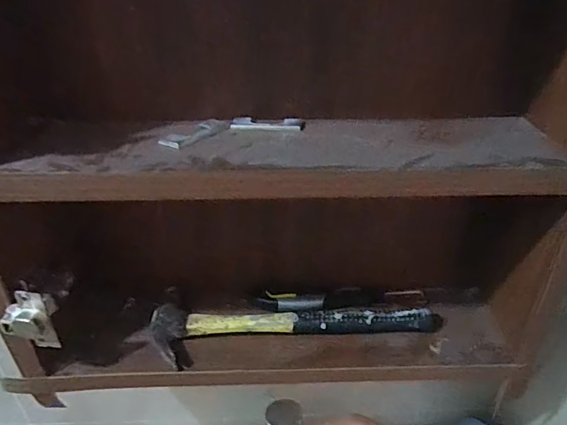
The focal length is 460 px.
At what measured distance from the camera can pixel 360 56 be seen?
0.43m

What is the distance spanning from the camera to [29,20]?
0.39m

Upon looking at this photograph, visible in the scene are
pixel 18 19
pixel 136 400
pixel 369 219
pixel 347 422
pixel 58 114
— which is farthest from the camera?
pixel 136 400

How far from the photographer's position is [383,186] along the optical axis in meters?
0.35

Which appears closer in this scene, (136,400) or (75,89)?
(75,89)

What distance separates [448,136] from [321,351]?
0.24 metres

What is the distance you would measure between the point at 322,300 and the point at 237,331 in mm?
100

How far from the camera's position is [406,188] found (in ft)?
1.14

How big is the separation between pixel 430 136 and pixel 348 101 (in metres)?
0.09

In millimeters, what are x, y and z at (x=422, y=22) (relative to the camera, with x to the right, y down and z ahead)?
(121, -162, 408)

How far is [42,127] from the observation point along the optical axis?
0.42 m

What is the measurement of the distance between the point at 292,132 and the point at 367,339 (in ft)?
0.75

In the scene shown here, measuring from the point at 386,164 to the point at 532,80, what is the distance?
0.16m

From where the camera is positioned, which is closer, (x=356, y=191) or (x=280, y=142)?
(x=356, y=191)

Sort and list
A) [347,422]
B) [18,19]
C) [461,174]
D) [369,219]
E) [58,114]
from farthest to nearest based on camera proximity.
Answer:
[369,219], [58,114], [18,19], [461,174], [347,422]

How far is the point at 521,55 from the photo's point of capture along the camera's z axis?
15.57 inches

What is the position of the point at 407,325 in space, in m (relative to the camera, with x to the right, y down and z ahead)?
(0.131, 0.120, 0.469)

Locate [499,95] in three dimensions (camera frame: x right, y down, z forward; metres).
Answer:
(0.194, -0.104, 0.413)

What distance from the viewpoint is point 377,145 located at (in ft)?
1.24

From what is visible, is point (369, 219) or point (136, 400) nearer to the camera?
point (369, 219)

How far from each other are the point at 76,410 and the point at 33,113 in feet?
1.79

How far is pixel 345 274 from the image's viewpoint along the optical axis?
54.0 cm

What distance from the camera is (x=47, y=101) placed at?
41.9 centimetres
